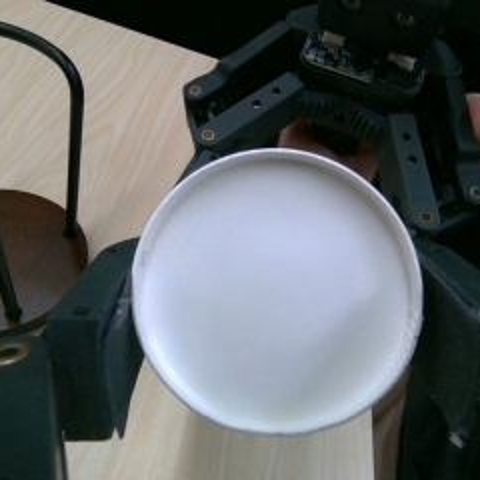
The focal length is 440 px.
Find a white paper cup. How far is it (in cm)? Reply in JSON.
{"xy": [279, 277], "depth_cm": 8.3}
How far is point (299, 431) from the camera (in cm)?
7.8
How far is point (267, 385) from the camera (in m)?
0.081
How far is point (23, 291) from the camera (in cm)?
24.4
